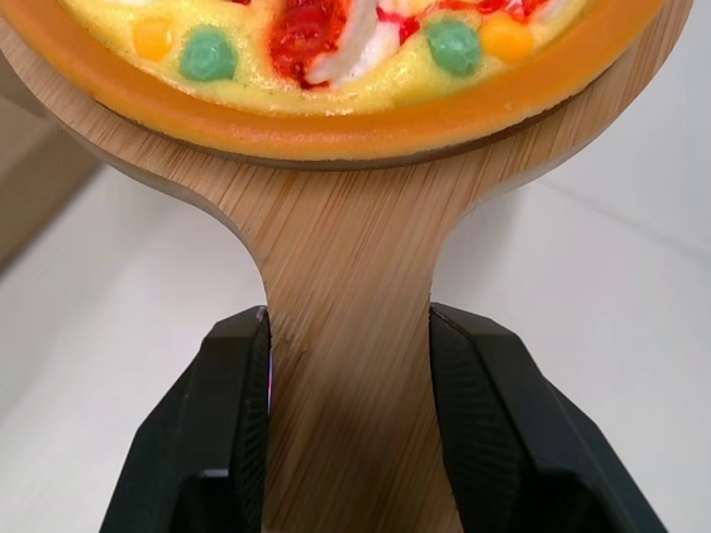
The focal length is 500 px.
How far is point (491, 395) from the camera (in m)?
0.066
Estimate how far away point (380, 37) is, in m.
0.099
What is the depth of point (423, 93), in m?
0.097
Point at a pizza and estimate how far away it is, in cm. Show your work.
Location: (256, 39)
Opposite edges: (100, 41), (550, 41)
Size in pixels = 550 - 100 = 450 px
Physical size ≈ 9.5 cm
Depth = focal length · physical size / size in pixels = 500 · 9.5 / 450 = 10.6 cm
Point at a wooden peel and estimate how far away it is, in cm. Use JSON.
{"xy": [343, 244], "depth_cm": 10.1}
